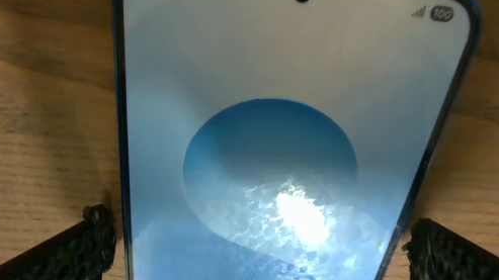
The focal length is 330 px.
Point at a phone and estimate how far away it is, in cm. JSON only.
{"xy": [294, 62], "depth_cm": 7.2}
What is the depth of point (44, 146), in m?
0.088
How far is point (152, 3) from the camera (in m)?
0.068
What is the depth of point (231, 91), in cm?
7.4
